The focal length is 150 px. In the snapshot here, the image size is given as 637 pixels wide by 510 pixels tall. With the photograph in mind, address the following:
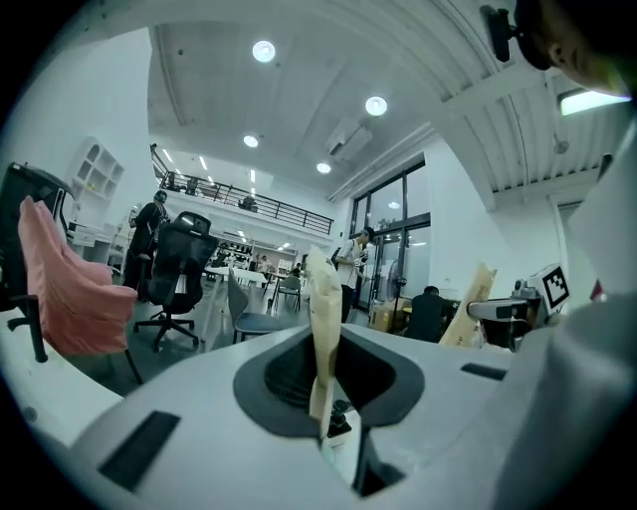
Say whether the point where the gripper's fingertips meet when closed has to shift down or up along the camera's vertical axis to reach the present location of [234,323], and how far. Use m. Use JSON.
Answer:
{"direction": "down", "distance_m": 0.430}

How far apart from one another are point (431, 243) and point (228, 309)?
4024 mm

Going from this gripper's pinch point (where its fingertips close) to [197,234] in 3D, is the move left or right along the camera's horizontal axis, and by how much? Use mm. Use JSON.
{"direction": "left", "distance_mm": 974}

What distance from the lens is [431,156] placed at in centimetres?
281.1

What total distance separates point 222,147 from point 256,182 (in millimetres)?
2227

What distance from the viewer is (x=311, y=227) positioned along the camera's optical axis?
6470 millimetres

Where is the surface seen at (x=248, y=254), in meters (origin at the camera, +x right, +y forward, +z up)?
(-2.730, 5.326, -0.126)

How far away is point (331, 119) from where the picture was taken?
150.53 inches

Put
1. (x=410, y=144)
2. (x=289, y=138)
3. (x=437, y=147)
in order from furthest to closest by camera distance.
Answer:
(x=289, y=138), (x=410, y=144), (x=437, y=147)

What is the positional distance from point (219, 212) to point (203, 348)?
17.025ft

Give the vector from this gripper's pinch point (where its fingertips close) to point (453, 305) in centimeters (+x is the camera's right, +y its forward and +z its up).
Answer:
(169.6, 138.7, -64.5)

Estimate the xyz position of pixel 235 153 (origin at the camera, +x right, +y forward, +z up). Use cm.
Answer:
(-367.4, 528.1, 419.2)

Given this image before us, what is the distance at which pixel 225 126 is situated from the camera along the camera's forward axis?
4001mm

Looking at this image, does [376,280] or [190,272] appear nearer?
[190,272]

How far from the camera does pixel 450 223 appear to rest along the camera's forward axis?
2.339m

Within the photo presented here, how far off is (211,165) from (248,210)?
336.4 cm

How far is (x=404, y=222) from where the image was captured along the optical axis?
3626 millimetres

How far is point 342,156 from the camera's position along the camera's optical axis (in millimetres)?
4623

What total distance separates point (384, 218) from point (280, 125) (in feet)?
15.607

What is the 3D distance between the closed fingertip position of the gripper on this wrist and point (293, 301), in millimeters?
4430

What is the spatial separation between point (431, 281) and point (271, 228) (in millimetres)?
5385

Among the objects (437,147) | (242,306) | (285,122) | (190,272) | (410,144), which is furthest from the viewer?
(285,122)

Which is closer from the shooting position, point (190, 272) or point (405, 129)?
point (190, 272)

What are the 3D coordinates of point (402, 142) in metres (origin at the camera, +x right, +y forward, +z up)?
(2.240, 3.287, 2.972)

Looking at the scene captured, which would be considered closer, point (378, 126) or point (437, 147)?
point (437, 147)

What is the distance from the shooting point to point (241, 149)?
16.794 ft

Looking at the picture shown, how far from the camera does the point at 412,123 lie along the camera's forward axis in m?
3.123
